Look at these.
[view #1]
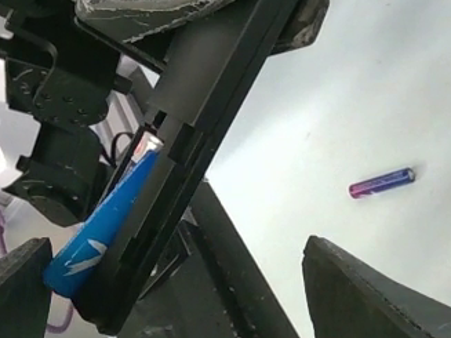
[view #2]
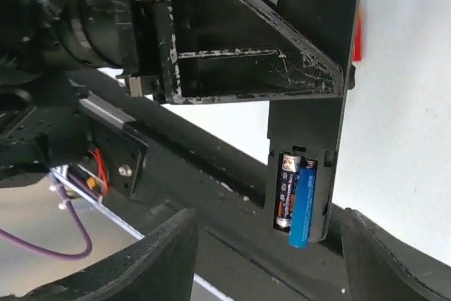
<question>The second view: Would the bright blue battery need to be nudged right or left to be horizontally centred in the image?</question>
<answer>Left.</answer>
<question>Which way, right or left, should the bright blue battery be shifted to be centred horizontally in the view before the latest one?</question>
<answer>Right.</answer>
